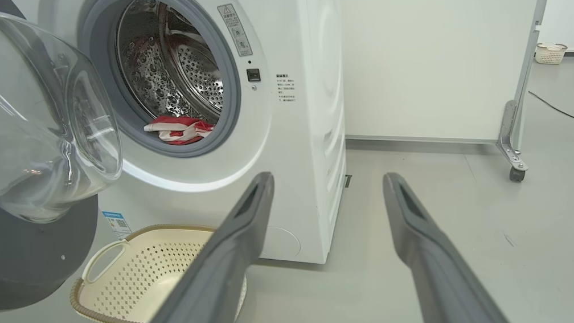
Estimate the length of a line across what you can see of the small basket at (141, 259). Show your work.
True span ≈ 24.4 cm
Edges: (96, 322), (166, 225)
Span in pixels = √((166 − 96)² + (322 − 225)²) = 120 px
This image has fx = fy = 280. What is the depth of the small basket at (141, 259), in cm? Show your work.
Depth = focal length × true span / span in pixels = 280 × 24.4 / 120 = 56.9 cm
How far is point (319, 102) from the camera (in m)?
0.53
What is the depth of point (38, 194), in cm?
32.6
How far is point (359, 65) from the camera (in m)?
0.98
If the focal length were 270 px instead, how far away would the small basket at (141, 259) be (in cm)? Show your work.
Depth = focal length × true span / span in pixels = 270 × 24.4 / 120 = 54.9 cm
